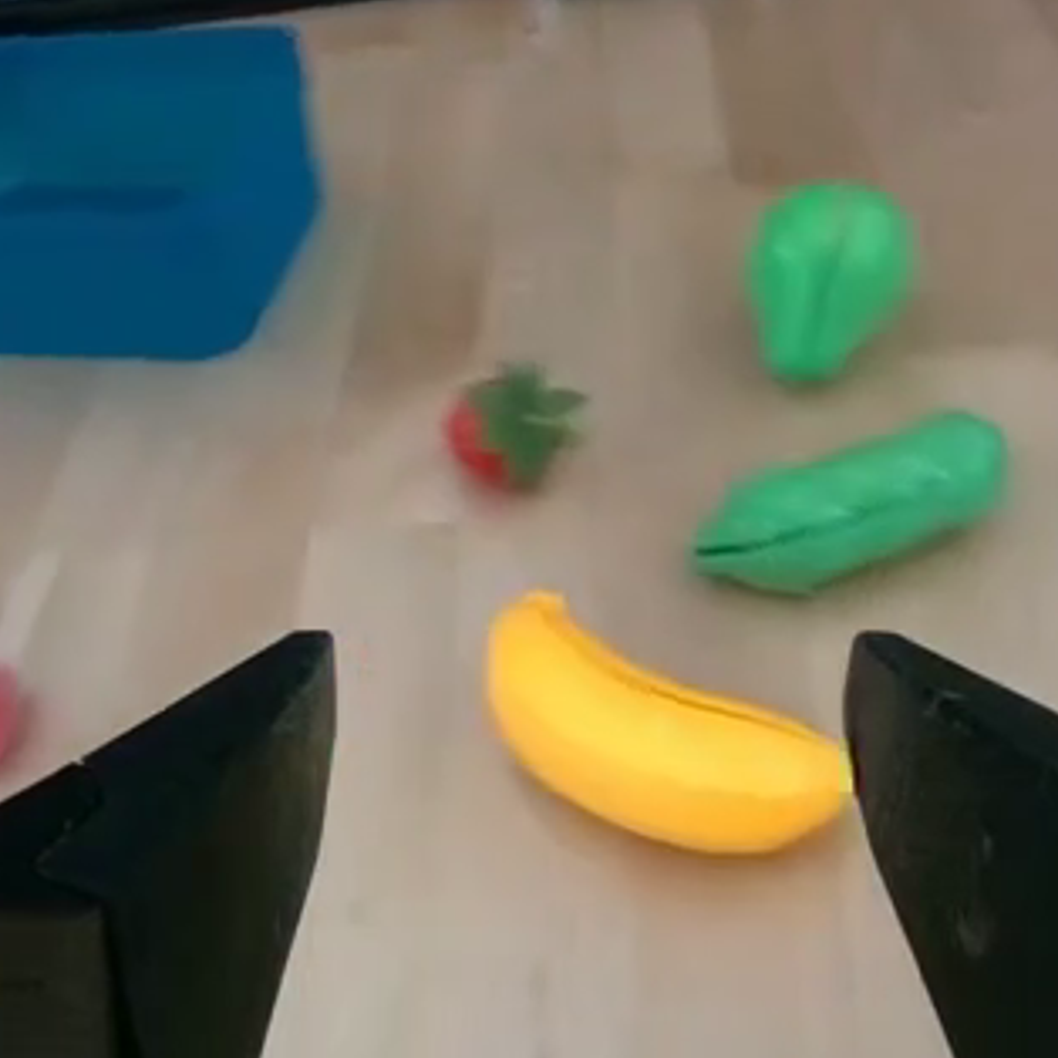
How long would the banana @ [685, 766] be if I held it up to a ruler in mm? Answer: About 85 millimeters
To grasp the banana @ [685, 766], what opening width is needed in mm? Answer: About 34 millimeters
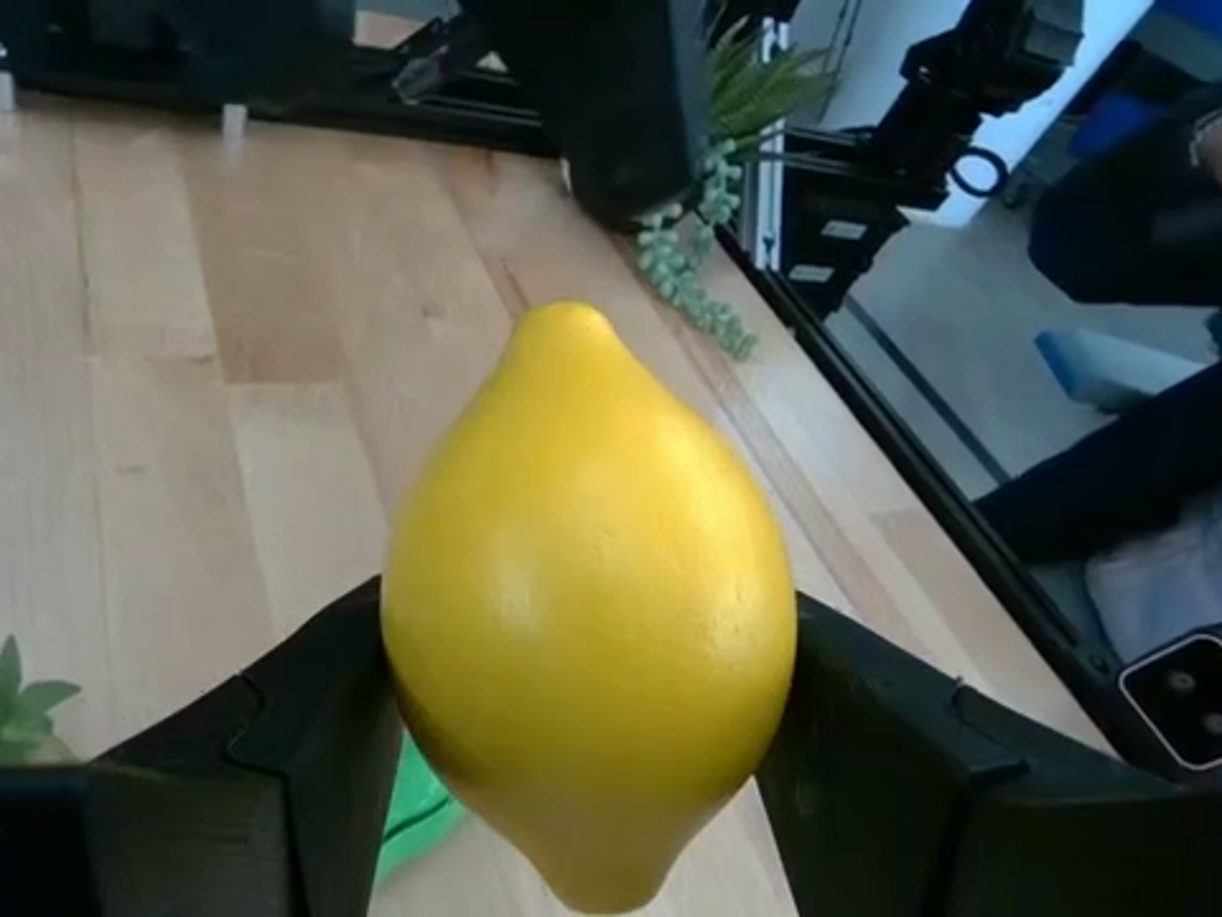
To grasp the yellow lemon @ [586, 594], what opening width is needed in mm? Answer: About 44 millimeters
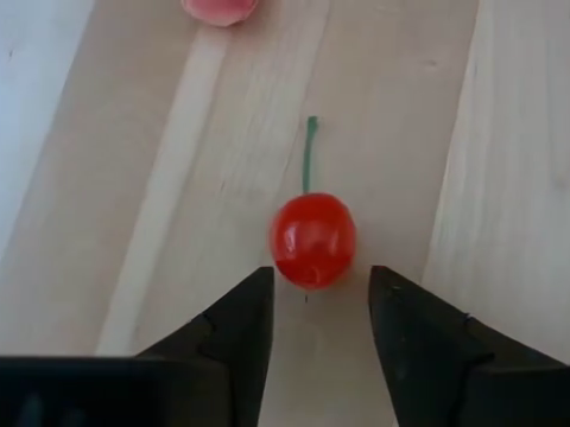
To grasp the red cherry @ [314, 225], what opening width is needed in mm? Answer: About 22 millimeters
